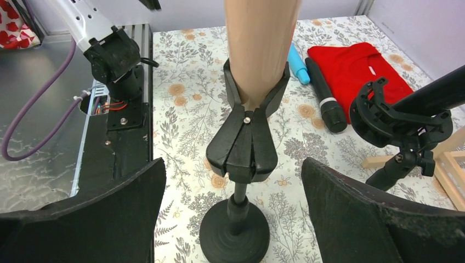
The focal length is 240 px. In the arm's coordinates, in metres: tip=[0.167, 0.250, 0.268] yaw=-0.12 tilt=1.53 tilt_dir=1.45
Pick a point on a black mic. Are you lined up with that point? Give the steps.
Black mic: at (333, 115)
Where the gripper would land if lowered vertically: (233, 163)
Error right in the image ≈ 0.202 m
Error up in the image ≈ 0.242 m
Image right, in the arm's axes = (cos(yaw), sin(yaw)) = (cos(-0.12), sin(-0.12)) = (0.993, -0.120)
Image up, in the arm's axes = (-sin(yaw), cos(yaw)) = (0.120, 0.993)
Move = error right × image right + error up × image up = 0.202 × (0.993, -0.120) + 0.242 × (0.120, 0.993) = (0.230, 0.216) m
Target = tip + move = (0.167, 0.250) + (0.230, 0.216) = (0.397, 0.466) m
Length of the move = √(0.230² + 0.216²) = 0.316 m
Lined up (within 0.02 m)? 0.316 ≥ 0.02, so no
